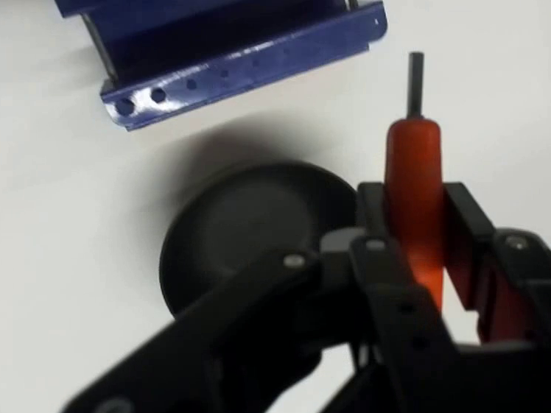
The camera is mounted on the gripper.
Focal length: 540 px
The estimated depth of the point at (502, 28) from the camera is 18.4 inches.
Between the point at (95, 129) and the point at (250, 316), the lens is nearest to the point at (250, 316).
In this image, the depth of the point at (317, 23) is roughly 15.3 inches.
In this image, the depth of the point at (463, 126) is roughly 19.3 inches.
